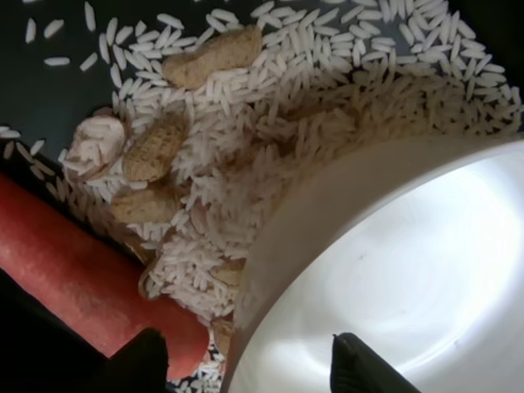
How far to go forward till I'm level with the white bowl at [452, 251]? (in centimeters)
3.8 centimeters
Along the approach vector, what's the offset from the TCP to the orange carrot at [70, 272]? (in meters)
0.026 meters
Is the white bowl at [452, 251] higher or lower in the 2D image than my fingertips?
higher
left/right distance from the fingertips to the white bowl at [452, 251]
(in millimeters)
right by 66 millimeters
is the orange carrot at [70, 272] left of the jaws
yep
